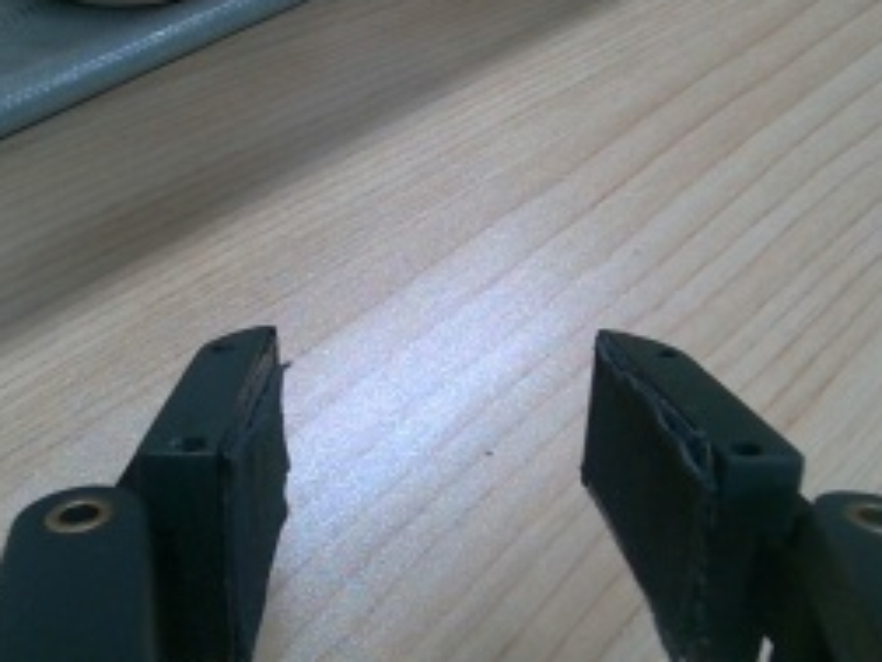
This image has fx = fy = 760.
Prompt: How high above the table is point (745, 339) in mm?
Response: 0 millimeters

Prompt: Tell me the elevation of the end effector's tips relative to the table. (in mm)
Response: 36 millimeters

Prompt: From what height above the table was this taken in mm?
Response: 129 millimeters

